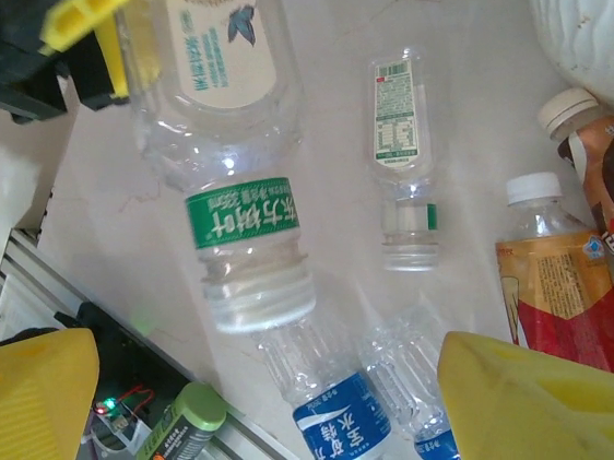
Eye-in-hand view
Would turning the camera right reduce the error in centring the green bottle at x=195, y=415? no
From the camera's view, a person staring at the green bottle at x=195, y=415 hears 'look at the blue-capped bottle at x=341, y=419'. Which way do they turn, right or left? right
Is the gripper's left side, from the camera's view, the side facing the blue-capped bottle at x=341, y=419? no
